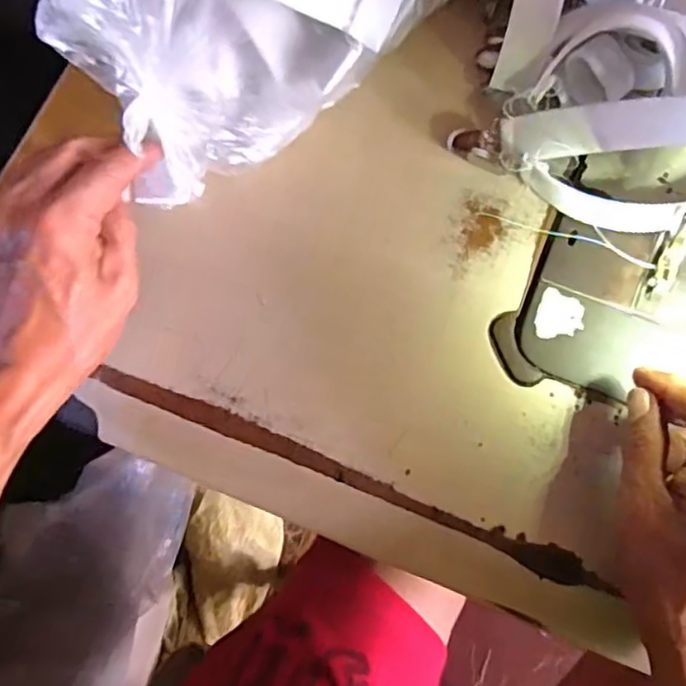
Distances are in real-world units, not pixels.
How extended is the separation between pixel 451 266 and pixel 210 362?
14.4 centimetres

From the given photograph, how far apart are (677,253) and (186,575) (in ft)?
2.742

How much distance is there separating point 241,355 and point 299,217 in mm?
84

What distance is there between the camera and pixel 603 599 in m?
0.303

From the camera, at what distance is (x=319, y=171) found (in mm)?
375

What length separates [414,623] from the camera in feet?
1.385

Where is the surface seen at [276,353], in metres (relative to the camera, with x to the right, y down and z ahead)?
(-0.035, 0.008, 0.358)

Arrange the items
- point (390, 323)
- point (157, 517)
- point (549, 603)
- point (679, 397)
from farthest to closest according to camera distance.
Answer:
point (157, 517) → point (390, 323) → point (549, 603) → point (679, 397)

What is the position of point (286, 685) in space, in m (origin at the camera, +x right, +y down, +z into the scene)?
(-0.036, 0.230, 0.416)

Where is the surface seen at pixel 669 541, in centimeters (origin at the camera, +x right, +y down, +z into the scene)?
(13.9, 8.5, 25.3)

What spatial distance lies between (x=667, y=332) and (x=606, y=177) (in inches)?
3.97

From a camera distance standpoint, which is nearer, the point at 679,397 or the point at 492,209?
the point at 679,397

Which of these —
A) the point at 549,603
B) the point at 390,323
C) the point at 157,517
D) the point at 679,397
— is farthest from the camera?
the point at 157,517

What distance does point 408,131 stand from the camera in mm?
383

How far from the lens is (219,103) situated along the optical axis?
14.17 inches

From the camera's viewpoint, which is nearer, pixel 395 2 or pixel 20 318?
pixel 20 318

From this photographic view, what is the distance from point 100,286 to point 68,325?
24 millimetres

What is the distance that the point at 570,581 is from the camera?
308mm

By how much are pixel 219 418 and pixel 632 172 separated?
0.280 metres

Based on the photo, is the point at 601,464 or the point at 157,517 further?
the point at 157,517

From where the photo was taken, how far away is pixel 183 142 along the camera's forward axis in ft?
1.148

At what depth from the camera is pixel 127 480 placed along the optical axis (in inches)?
27.97

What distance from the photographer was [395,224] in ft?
1.215
